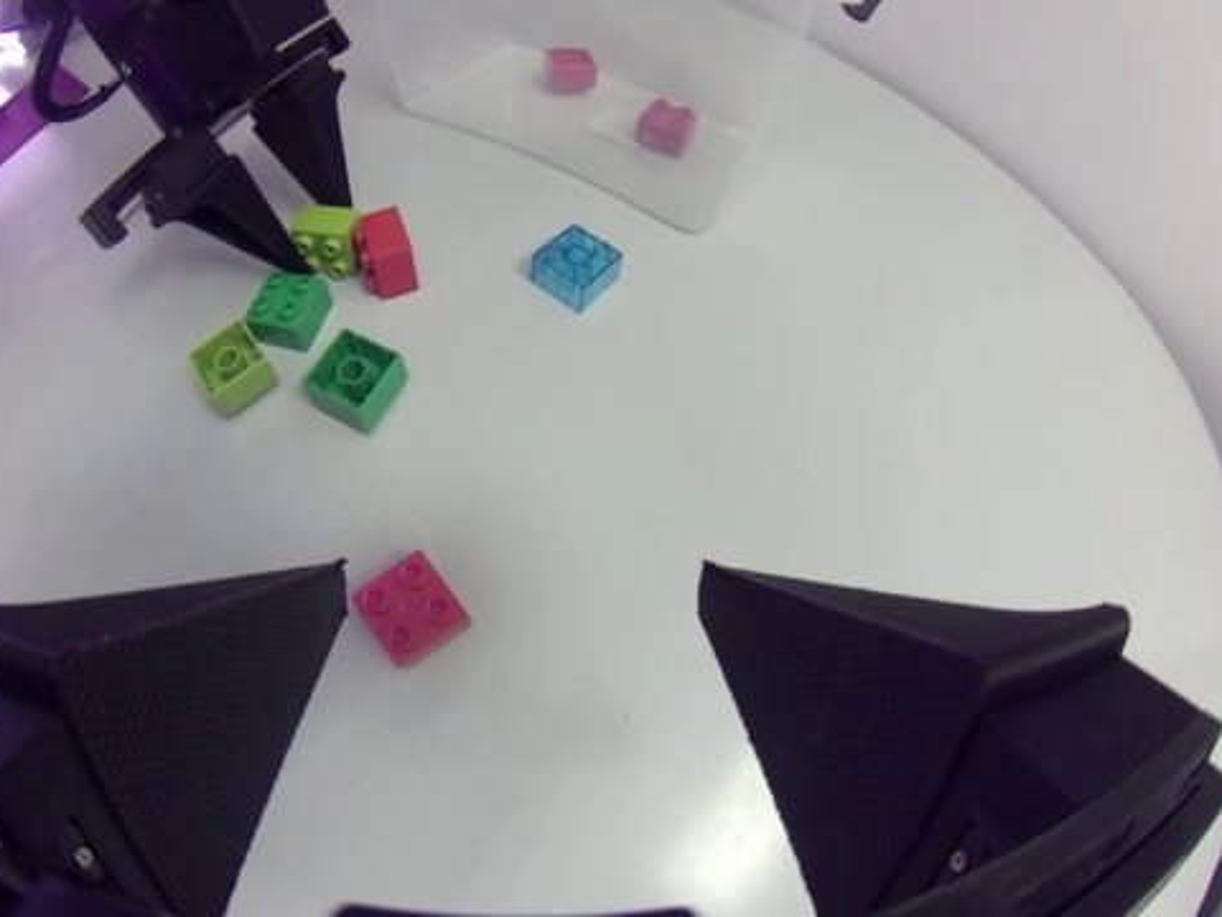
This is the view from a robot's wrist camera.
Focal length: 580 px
1. Ignore everything else; how wide is the translucent blue brick at x=579, y=258 (centimeters)?
roughly 3.5 cm
2. how far between the translucent blue brick at x=579, y=258 and the magenta brick at x=408, y=607
Use centimeters.
roughly 17.4 cm
3. depth of the magenta brick at x=408, y=607
Use centimeters.
roughly 19.3 cm
4. distance camera the translucent blue brick at x=579, y=258
Use centimeters.
roughly 26.6 cm
